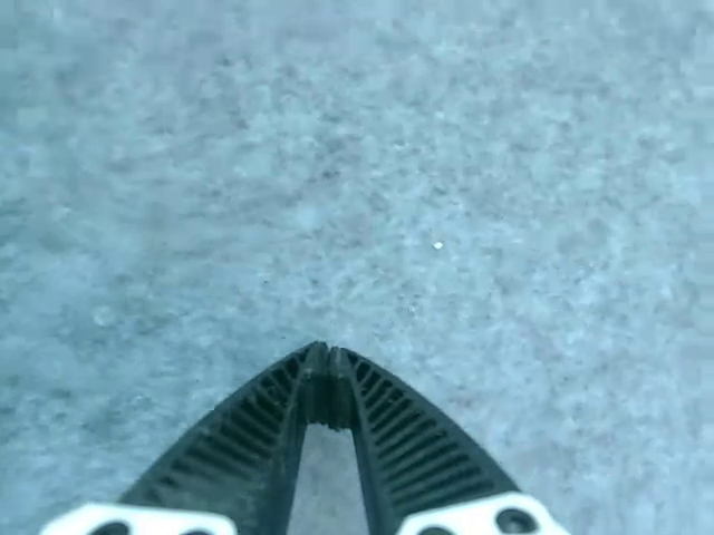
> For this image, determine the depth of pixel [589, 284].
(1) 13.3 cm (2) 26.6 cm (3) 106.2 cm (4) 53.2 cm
(1)
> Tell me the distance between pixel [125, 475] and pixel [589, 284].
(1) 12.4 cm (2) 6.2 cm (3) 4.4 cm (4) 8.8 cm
(1)
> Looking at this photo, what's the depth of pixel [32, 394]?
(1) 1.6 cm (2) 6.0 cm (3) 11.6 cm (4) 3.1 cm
(3)
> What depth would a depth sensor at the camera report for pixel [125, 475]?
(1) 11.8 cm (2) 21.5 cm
(1)
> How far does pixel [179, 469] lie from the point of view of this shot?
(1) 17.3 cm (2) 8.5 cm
(2)
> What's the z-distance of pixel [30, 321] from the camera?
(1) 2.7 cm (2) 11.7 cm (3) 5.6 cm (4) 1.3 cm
(2)
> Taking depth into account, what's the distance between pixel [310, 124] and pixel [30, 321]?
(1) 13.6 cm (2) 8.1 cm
(2)
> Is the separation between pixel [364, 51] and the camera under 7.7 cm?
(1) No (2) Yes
(1)
